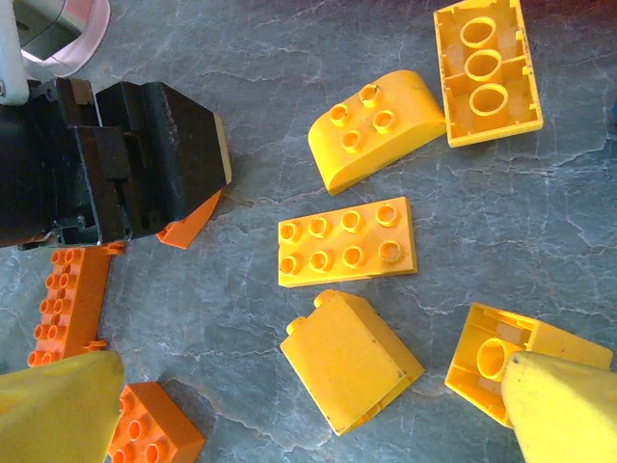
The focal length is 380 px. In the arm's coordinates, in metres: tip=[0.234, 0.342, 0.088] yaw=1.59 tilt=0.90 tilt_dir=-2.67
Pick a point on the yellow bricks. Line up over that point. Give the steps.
Yellow bricks: pixel (347, 241)
Going straight down, the gripper lands at: (371, 366)
Gap right in the image ≈ -0.016 m
Gap up in the image ≈ 0.051 m
Image right, in the arm's axes = (cos(yaw), sin(yaw)) = (cos(1.59), sin(1.59)) = (-0.019, 1.000)
Image up, in the arm's axes = (-sin(yaw), cos(yaw)) = (-1.000, -0.019)
Move = gap right * image right + gap up * image up = -0.016 * (-0.019, 1.000) + 0.051 * (-1.000, -0.019) = (-0.051, -0.017) m
Goal = tip + move = (0.234, 0.342) + (-0.051, -0.017) = (0.183, 0.325) m
Distance to move = sqrt((-0.051)^2 + (-0.017)^2) = 0.054 m
Lined up already (within 0.02 m)? 0.054 >= 0.02, so no
